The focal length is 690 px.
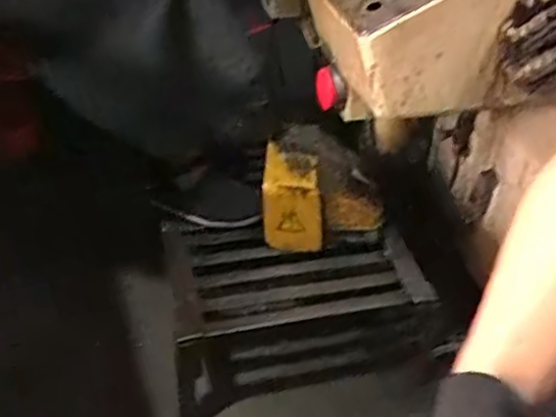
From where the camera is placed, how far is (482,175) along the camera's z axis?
1350 mm

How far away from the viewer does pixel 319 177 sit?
1.26 meters

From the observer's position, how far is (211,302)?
1.19 metres

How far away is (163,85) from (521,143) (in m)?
0.66

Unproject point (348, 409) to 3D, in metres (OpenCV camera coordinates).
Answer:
(0.143, 0.408, 1.384)

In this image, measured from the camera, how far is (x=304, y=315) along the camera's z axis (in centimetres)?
120.6

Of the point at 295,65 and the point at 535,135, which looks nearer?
the point at 535,135

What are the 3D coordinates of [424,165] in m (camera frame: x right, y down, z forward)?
(0.310, -0.090, 1.448)

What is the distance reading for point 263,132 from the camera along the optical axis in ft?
5.03

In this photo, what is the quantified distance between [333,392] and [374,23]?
31.39 inches

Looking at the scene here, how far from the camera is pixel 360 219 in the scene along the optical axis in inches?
51.03

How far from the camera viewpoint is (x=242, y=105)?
4.774ft

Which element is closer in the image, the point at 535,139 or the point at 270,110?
the point at 535,139

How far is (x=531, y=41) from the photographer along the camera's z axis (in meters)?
0.85

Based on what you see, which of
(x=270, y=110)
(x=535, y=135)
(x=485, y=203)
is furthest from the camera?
(x=270, y=110)

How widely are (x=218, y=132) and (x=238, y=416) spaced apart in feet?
1.92

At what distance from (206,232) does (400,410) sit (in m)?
0.54

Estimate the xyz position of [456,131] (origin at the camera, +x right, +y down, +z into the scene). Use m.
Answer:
(0.358, -0.155, 1.376)

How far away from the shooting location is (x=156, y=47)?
119.7cm

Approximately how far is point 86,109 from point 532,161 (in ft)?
2.67

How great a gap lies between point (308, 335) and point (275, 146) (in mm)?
387

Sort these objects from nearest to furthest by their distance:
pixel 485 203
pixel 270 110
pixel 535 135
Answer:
pixel 535 135, pixel 485 203, pixel 270 110
